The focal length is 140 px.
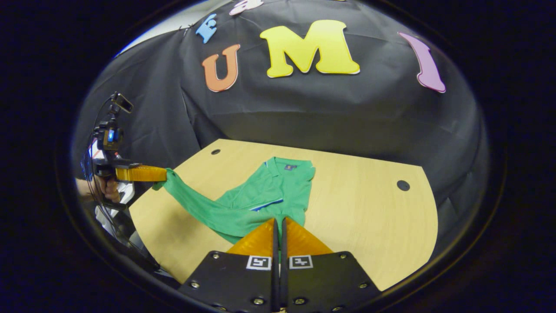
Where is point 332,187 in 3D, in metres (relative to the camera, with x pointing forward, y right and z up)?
(0.396, 0.164, -0.093)

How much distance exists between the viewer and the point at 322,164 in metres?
0.506

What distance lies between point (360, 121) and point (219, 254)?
0.545 metres

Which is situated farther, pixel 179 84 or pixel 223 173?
pixel 179 84

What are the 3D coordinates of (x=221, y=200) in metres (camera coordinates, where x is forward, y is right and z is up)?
(0.382, -0.174, -0.137)

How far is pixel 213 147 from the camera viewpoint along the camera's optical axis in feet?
2.523

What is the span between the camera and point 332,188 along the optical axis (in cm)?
39.1

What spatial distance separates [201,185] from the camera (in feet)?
1.536

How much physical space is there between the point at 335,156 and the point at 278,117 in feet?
1.000

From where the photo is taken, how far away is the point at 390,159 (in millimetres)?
447

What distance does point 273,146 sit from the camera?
68.3 cm

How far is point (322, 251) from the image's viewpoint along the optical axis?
77 millimetres

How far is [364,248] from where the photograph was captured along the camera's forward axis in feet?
0.663

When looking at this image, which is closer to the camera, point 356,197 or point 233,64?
point 356,197

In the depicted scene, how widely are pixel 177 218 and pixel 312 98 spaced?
2.208 feet

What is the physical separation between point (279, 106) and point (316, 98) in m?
0.163

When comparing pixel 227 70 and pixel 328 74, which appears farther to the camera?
pixel 227 70
